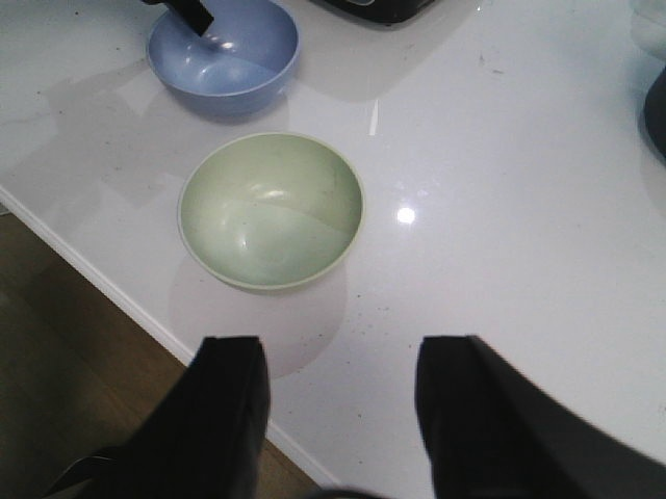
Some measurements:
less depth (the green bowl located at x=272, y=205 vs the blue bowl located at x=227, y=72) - The green bowl
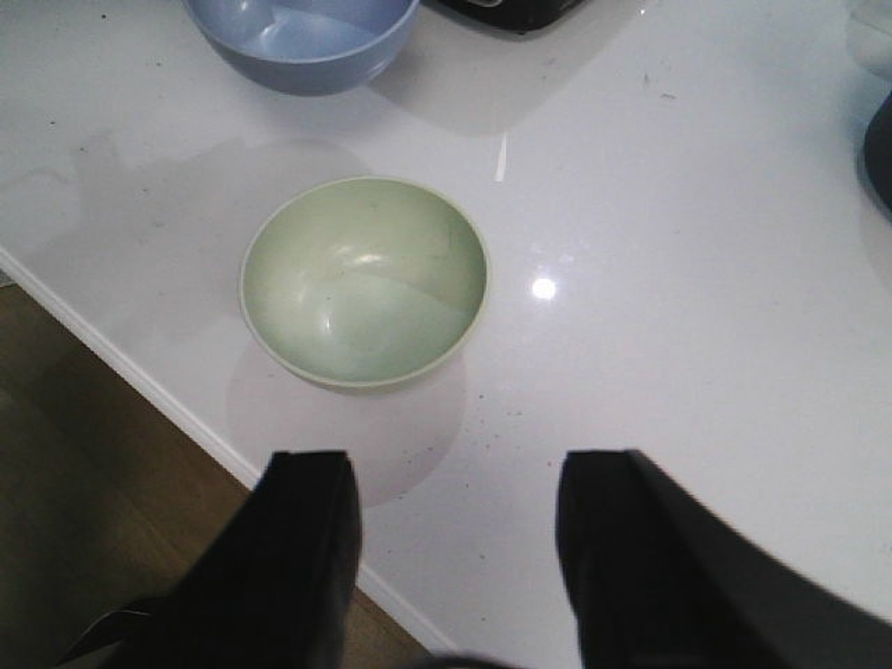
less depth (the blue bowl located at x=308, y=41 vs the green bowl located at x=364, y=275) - The green bowl
